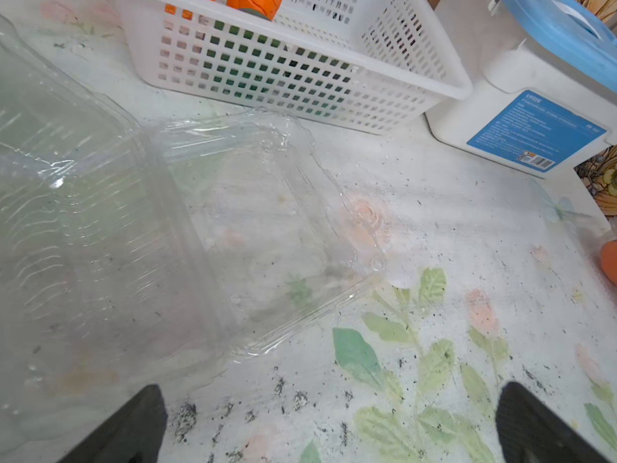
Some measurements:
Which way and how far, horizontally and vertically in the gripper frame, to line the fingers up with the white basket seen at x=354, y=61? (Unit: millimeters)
Shift 16 mm to the right and 65 mm up.

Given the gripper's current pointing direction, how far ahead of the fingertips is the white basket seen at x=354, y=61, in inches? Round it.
Approximately 10 in.

